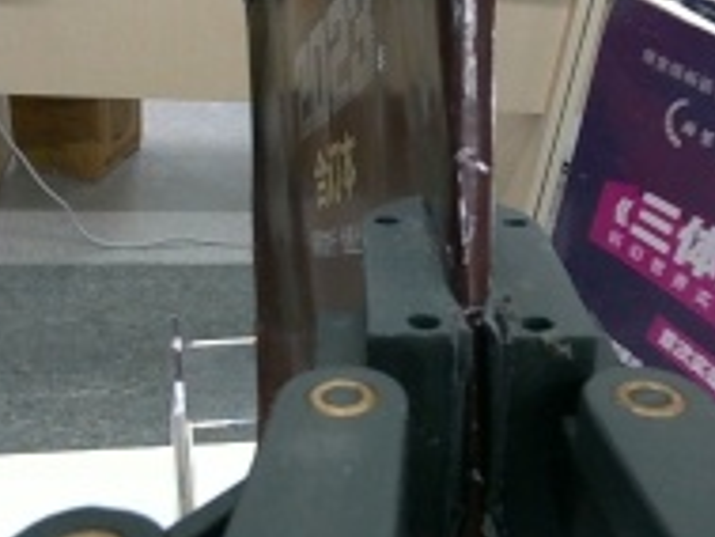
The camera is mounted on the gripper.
* **the point at (561, 228) depth from viewpoint:** 291 millimetres
* **farther one between the point at (191, 62) and the point at (603, 73):** the point at (191, 62)
* **viewer distance to the point at (508, 478):** 84 millimetres
